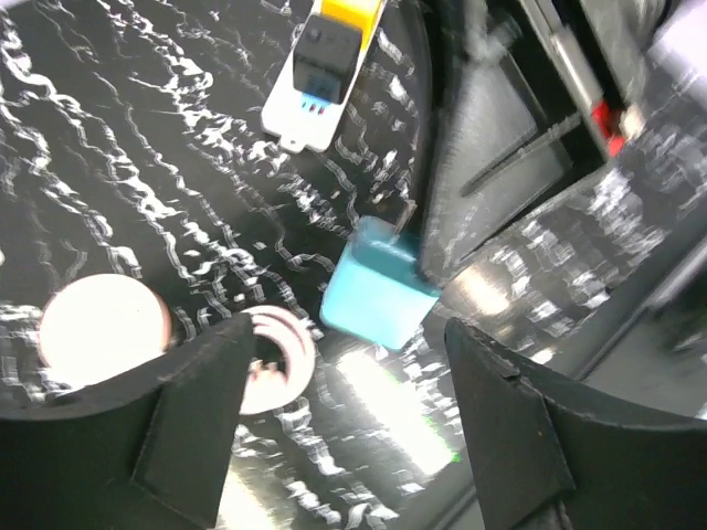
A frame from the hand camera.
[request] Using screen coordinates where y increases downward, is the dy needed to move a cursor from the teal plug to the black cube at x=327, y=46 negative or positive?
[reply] negative
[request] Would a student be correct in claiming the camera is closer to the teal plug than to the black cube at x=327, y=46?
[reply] yes
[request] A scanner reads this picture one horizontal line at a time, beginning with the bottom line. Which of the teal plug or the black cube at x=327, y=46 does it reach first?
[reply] the teal plug
